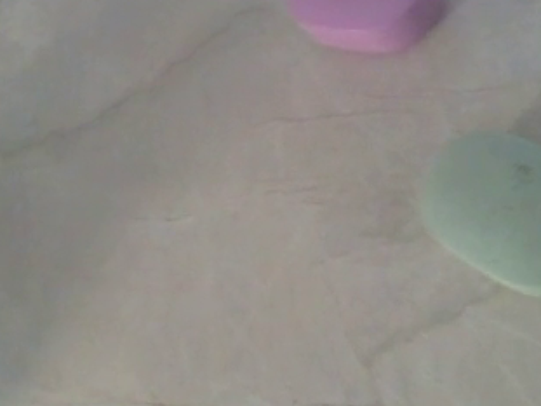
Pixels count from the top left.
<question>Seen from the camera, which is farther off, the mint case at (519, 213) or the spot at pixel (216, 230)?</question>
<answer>The spot at pixel (216, 230)</answer>
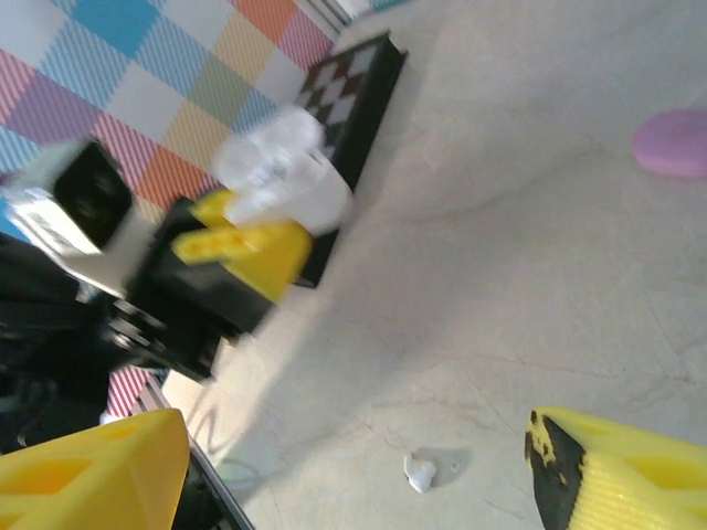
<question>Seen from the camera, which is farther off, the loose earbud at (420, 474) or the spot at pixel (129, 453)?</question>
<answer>The loose earbud at (420, 474)</answer>
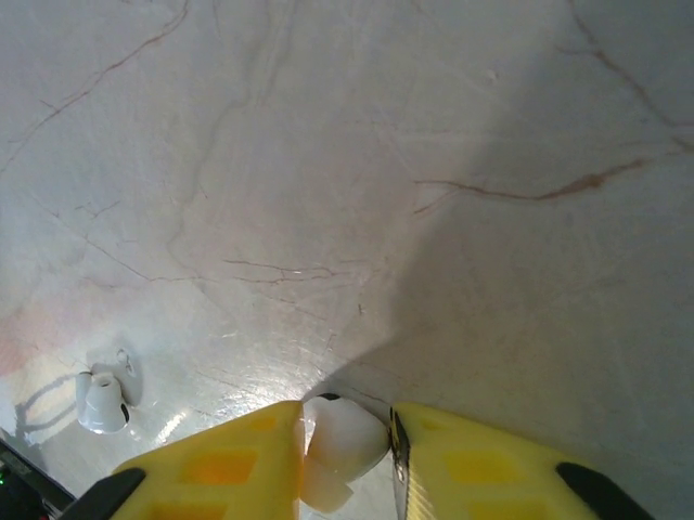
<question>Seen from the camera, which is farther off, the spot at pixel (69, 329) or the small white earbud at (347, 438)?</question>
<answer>The spot at pixel (69, 329)</answer>
